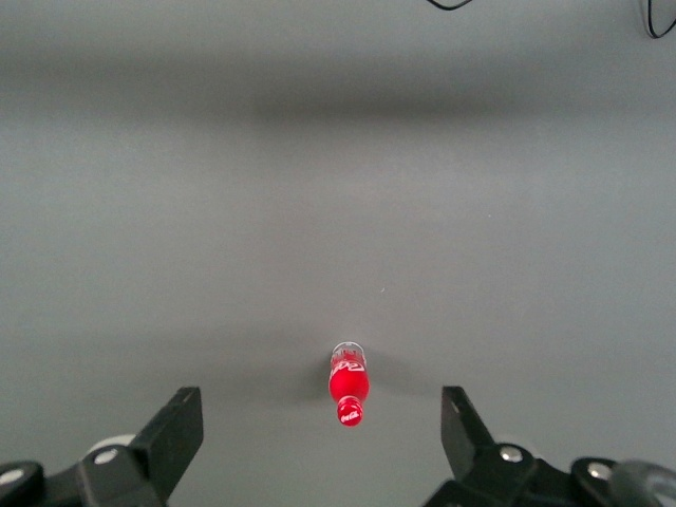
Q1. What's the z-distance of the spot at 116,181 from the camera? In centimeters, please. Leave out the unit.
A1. 61

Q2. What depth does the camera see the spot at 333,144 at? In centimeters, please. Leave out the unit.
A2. 61

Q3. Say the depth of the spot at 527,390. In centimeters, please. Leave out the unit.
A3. 65

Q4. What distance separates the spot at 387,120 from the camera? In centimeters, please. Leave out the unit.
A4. 60

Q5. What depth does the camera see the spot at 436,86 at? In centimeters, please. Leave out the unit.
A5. 60

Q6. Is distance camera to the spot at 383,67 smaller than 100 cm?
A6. Yes.

